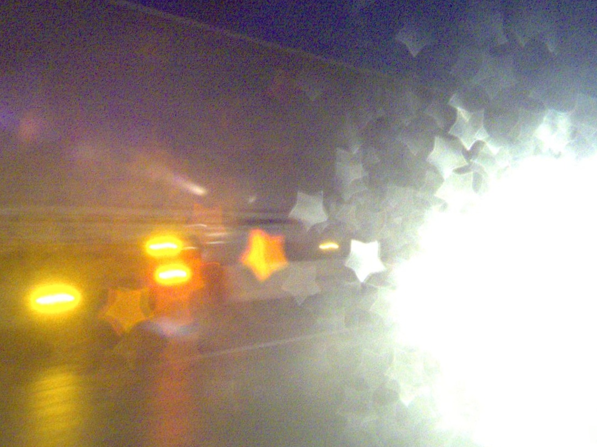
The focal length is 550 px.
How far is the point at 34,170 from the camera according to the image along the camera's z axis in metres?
5.85

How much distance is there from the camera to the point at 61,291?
608 cm

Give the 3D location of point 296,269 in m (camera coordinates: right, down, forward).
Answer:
(-0.04, 0.68, 8.29)

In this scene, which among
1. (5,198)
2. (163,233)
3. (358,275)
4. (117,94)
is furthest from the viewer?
(358,275)

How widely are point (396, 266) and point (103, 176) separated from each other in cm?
545

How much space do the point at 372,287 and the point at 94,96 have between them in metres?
5.34

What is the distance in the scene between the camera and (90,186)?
624cm

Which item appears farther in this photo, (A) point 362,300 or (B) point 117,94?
(A) point 362,300

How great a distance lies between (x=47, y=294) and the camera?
600 centimetres

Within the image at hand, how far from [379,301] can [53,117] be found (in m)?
6.00

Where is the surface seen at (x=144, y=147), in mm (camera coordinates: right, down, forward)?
(-1879, -893, 6651)

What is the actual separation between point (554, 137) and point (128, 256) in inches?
450

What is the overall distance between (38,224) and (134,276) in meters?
1.24

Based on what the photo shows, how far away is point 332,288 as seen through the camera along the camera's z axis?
877 centimetres

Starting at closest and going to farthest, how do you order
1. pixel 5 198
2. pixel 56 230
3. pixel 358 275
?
1. pixel 5 198
2. pixel 56 230
3. pixel 358 275

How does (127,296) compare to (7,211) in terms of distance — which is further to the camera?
(127,296)

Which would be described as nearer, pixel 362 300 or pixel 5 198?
pixel 5 198

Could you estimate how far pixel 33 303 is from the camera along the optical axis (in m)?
5.89

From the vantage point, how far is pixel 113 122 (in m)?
6.40

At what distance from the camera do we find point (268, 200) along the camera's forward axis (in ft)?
25.9

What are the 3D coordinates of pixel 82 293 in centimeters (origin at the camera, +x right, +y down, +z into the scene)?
(-245, 77, 622)

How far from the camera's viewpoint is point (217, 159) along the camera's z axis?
7.35m

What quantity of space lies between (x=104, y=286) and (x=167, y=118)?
2129 mm
